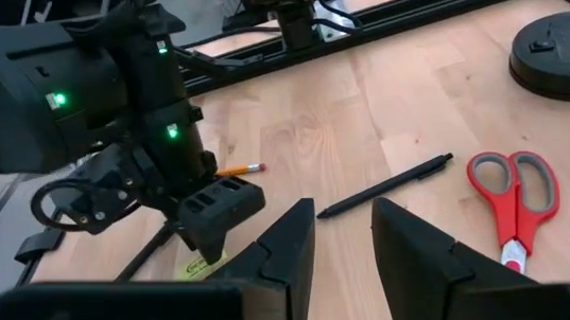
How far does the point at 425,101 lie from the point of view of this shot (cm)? The camera is 39.4 centimetres from the point at 425,101.
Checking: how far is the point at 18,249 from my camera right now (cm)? 44.3 centimetres from the camera.
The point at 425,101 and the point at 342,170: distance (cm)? I get 13.5 centimetres.
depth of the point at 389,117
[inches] It's about 15.6 inches away.
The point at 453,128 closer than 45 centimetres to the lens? Yep
